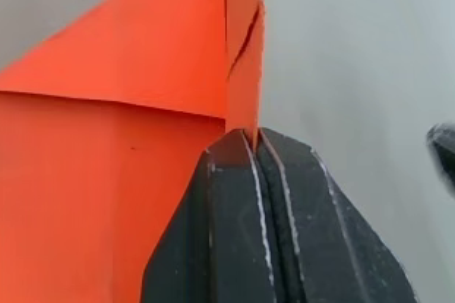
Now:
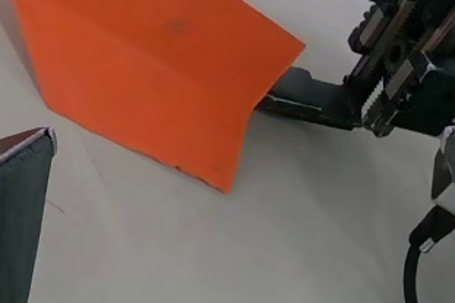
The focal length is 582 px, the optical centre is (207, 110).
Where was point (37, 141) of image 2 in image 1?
on the gripper
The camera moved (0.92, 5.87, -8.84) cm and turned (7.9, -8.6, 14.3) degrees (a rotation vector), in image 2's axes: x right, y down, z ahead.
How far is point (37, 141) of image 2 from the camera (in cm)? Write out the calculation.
Same point in image 1: it moves with the camera, so can't triangulate
Depth ≈ 9.8 cm
